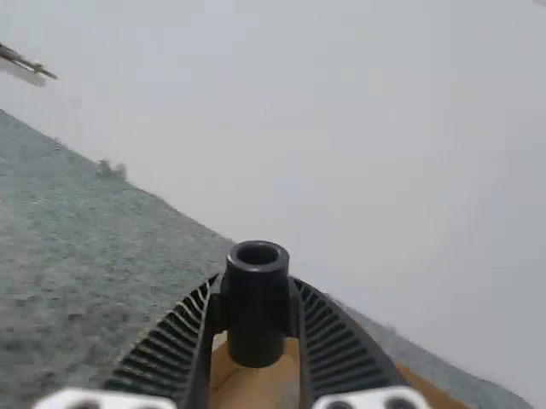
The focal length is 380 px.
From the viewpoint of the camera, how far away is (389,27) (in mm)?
371

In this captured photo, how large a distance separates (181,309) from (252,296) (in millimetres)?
20

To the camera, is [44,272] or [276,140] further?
[276,140]

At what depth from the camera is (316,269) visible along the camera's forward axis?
1.396 feet

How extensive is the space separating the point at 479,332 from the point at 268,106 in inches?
12.47

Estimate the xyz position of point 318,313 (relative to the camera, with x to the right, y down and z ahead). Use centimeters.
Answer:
(1.0, 2.8, 10.0)

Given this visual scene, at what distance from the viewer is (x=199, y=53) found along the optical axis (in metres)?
0.430

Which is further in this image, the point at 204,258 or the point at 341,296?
the point at 341,296

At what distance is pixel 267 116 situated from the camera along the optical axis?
0.418m

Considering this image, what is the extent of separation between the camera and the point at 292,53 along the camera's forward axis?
401mm

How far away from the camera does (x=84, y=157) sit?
1.629 feet

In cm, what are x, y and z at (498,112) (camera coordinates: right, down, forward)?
(19.9, -8.5, 35.3)

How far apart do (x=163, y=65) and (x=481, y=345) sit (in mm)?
455

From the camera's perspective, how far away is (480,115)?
359mm

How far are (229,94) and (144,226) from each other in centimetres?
17.0

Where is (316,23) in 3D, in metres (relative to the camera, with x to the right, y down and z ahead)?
(0.036, -0.184, 0.390)

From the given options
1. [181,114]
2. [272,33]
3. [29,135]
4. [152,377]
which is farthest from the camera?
[29,135]

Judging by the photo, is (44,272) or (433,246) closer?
(44,272)

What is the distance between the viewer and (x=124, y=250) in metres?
0.328

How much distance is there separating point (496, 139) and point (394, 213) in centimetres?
11.4

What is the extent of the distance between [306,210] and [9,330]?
0.929 ft

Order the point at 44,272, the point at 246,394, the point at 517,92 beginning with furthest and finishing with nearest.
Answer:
the point at 517,92 → the point at 44,272 → the point at 246,394

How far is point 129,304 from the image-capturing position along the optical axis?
0.265 metres
